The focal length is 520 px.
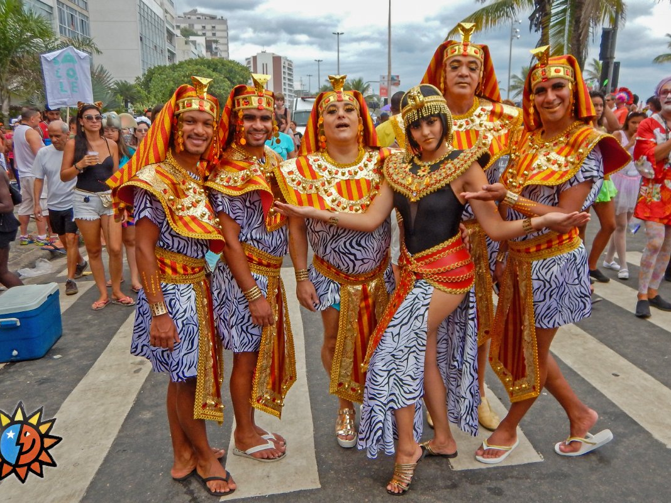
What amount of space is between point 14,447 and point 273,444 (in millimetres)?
1393

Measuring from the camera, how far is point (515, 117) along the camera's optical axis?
3.33 metres

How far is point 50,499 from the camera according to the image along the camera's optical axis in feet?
9.12

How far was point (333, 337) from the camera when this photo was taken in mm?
3166

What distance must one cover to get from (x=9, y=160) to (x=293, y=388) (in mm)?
11926

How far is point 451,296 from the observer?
2.72m

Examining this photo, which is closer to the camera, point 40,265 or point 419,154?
point 419,154

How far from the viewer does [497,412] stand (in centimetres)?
359

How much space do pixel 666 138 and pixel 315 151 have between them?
3.94 m

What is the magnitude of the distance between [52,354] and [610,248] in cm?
649

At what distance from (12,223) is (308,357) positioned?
3028 mm

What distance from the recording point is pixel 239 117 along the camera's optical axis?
9.64 ft

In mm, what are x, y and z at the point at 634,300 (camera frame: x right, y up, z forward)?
(3250, -537, 5627)

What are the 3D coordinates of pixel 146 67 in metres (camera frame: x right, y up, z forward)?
(-22.76, 22.19, 62.42)

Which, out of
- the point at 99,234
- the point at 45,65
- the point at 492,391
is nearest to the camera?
the point at 492,391

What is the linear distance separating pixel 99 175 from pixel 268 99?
11.1 feet

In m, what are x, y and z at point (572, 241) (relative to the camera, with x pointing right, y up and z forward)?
(1.29, 0.05, 2.81)

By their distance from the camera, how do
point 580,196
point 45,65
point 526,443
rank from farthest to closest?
point 45,65, point 526,443, point 580,196

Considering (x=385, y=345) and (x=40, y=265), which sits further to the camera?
(x=40, y=265)

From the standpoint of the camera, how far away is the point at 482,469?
294 centimetres

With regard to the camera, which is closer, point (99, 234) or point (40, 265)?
point (99, 234)

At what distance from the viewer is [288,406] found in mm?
3715

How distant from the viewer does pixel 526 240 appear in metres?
2.84
